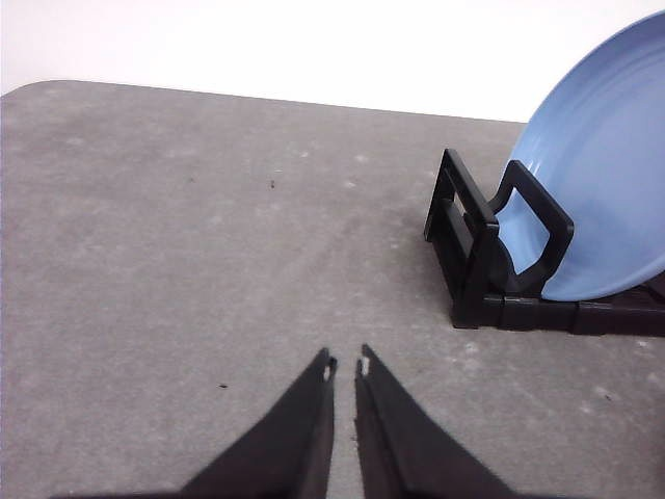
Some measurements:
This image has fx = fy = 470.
Which is more close to camera, the blue plate near 603,199 or the spot at 592,464?
spot at 592,464

Which is more close to camera, the spot at 434,171 or the spot at 578,444?
spot at 578,444

Which is more close to camera, the spot at 639,294 or the spot at 136,482?
spot at 136,482

Which is more close to camera, the spot at 558,376 or the spot at 349,16?
spot at 558,376

distance from the spot at 558,376 to the blue plate near 603,199? Answer in metres. Number only.
0.131

The spot at 592,464 is how far from the spot at 578,444? Answer in metres. Number only.
0.011

Any idea how far the spot at 434,171 is from the spot at 349,16? Answer in metres. Number only.
0.268

Calculate the distance from the spot at 639,294 to the spot at 136,482. Answer in metres. Number only.
0.330

